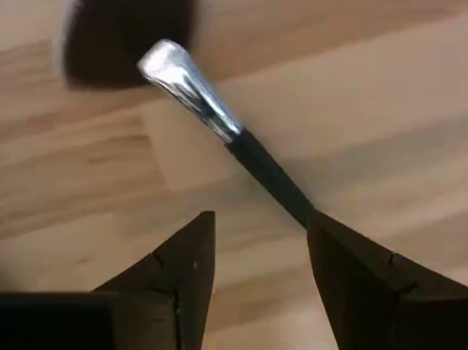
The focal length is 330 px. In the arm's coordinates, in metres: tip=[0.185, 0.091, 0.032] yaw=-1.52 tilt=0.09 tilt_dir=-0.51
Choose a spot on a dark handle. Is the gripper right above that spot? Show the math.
Dark handle: pixel (246, 148)
Where the gripper would land: (250, 184)
Error right in the image ≈ -0.003 m
Error up in the image ≈ 0.018 m
Image right, in the arm's axes = (cos(yaw), sin(yaw)) = (cos(-1.52), sin(-1.52)) = (0.051, -0.999)
Image up, in the arm's axes = (-sin(yaw), cos(yaw)) = (0.999, 0.051)
Move = error right × image right + error up × image up = -0.003 × (0.051, -0.999) + 0.018 × (0.999, 0.051) = (0.018, 0.004) m
Target = tip + move = (0.185, 0.091) + (0.018, 0.004) = (0.203, 0.095) m
Distance to move = √(0.018² + 0.004²) = 0.018 m
Lined up (within 0.02 m)? 0.018 < 0.02, so yes
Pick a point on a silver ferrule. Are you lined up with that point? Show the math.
Silver ferrule: pixel (167, 67)
Where the gripper would land: (250, 184)
Error right in the image ≈ -0.035 m
Error up in the image ≈ 0.053 m
Image right, in the arm's axes = (cos(yaw), sin(yaw)) = (cos(-1.52), sin(-1.52)) = (0.051, -0.999)
Image up, in the arm's axes = (-sin(yaw), cos(yaw)) = (0.999, 0.051)
Move = error right × image right + error up × image up = -0.035 × (0.051, -0.999) + 0.053 × (0.999, 0.051) = (0.051, 0.038) m
Target = tip + move = (0.185, 0.091) + (0.051, 0.038) = (0.236, 0.129) m
Distance to move = √(0.051² + 0.038²) = 0.064 m
Lined up (within 0.02 m)? 0.064 ≥ 0.02, so no
